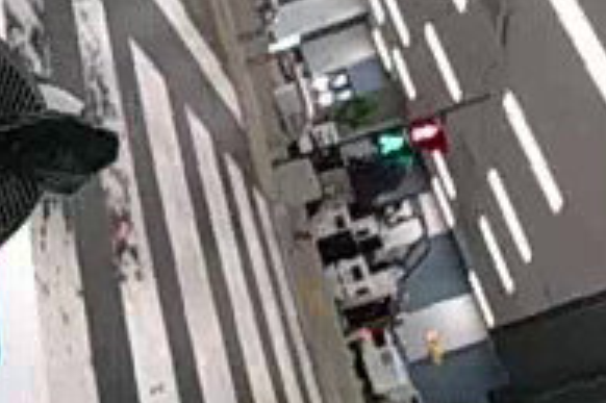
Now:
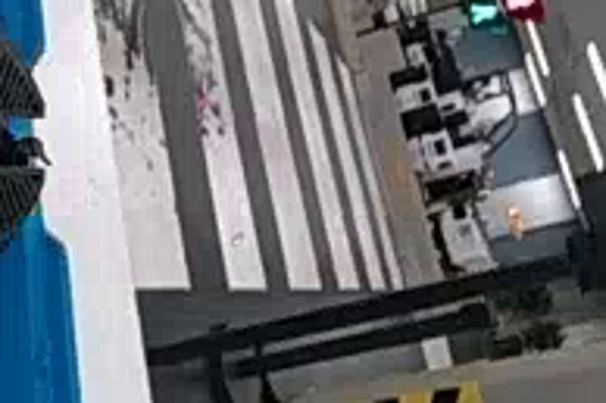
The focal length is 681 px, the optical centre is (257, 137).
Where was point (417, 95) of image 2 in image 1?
[332, 222]
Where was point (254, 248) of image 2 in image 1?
[174, 398]
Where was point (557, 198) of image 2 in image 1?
[472, 318]
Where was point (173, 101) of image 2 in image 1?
[89, 247]
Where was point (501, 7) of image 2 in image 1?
[407, 139]
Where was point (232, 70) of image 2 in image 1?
[150, 209]
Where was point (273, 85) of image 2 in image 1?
[190, 221]
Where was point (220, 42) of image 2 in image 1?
[138, 182]
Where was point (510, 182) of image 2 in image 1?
[426, 305]
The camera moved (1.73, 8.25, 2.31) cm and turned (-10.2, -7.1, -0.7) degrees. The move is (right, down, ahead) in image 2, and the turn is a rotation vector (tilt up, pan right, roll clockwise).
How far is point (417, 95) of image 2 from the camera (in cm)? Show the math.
Match in image 1: (332, 222)
Lens distortion: small
With the camera's turn undone = (332, 222) rotated by (10.2, 7.1, 0.7) degrees = (418, 102)
Disparity in y = 102 - 95 = 7 px, too small to triangulate
Estimated depth ≈ 909.7 cm
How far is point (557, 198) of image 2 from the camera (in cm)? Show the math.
Match in image 1: (472, 318)
Lens distortion: small
With the camera's turn undone = (472, 318) rotated by (10.2, 7.1, 0.7) degrees = (559, 201)
Disparity in y = 201 - 198 = 3 px, too small to triangulate
Estimated depth ≈ 1073.5 cm
